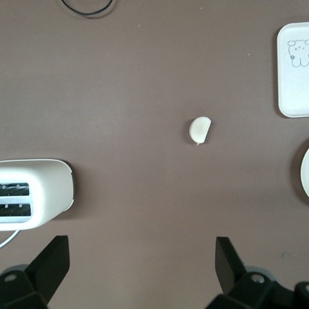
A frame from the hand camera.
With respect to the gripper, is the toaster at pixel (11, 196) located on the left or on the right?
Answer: left
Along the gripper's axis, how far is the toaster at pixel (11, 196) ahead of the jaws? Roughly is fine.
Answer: 33cm
